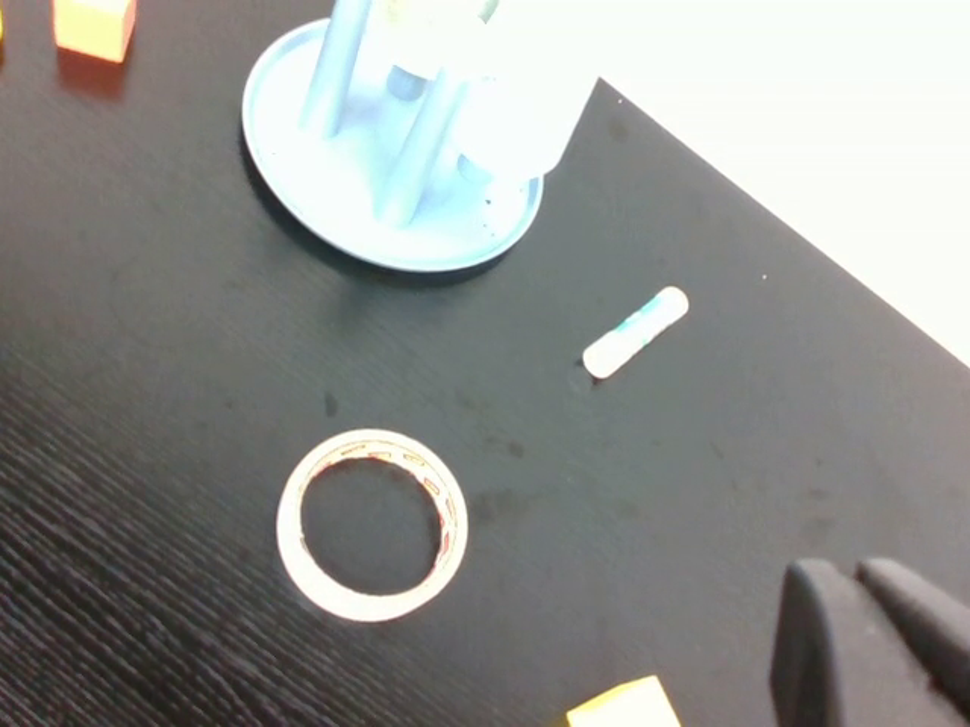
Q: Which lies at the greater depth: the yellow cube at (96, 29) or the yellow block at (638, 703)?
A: The yellow cube
